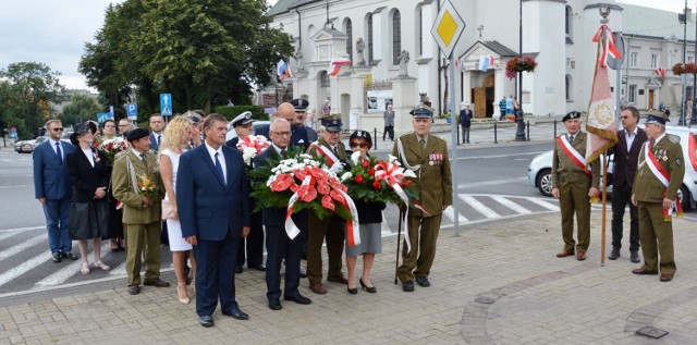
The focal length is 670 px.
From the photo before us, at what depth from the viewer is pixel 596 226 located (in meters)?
11.3

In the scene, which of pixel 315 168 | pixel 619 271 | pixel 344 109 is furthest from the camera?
pixel 344 109

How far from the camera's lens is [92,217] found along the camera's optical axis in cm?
873

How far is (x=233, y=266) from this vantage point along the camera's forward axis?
21.7ft

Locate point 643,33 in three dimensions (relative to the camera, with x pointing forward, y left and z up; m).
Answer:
(67.31, -29.80, 14.10)

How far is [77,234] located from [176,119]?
8.57 ft

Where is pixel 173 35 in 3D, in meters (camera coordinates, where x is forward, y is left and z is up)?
(46.66, 12.26, 9.62)

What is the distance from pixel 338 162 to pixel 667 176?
391cm

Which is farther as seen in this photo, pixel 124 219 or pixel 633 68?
pixel 633 68

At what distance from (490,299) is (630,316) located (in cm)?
137

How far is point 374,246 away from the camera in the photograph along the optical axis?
7.46 meters

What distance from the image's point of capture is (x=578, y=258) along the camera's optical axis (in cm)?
895

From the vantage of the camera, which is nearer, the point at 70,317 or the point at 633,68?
the point at 70,317

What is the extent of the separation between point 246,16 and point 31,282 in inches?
1737

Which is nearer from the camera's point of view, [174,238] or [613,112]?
[174,238]

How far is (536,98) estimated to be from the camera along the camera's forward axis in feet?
161

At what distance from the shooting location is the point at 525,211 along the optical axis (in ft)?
44.5

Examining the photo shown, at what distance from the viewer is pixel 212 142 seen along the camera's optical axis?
20.9ft

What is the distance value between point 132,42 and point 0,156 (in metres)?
12.7

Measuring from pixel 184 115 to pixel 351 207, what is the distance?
7.51 ft

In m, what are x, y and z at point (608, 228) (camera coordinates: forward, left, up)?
(11.16, -4.36, -0.93)

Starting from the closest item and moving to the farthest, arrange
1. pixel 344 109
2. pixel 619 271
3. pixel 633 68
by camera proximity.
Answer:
pixel 619 271, pixel 344 109, pixel 633 68

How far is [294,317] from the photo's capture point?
6.60 metres
